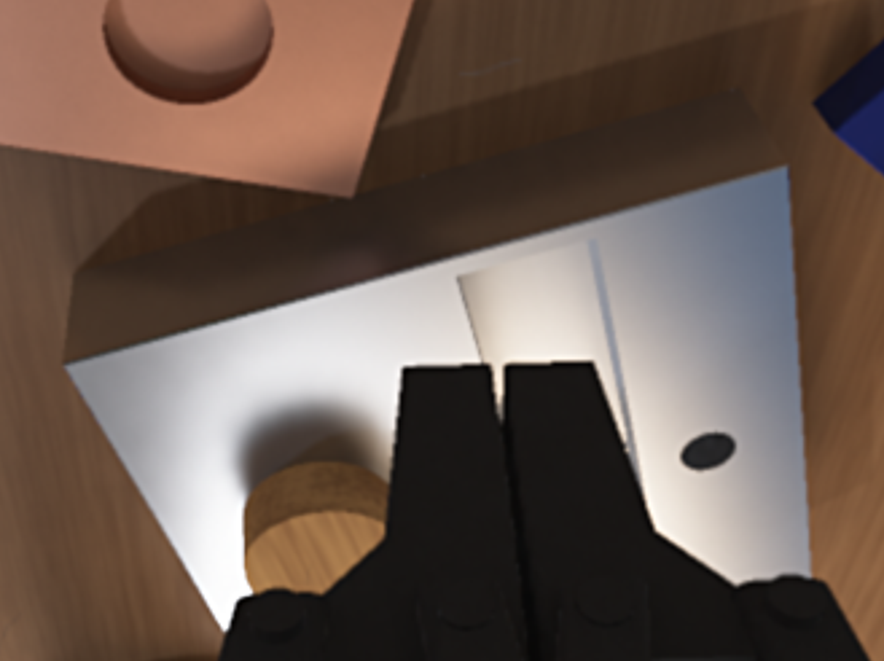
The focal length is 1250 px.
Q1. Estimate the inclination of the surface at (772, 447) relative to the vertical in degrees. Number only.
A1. 90

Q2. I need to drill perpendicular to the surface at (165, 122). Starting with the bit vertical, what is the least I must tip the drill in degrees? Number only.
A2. 0

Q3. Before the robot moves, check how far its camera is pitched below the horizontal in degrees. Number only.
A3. 47

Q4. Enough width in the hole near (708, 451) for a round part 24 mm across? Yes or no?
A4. no

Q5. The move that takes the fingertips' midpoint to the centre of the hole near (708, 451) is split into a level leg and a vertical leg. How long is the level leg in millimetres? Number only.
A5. 168

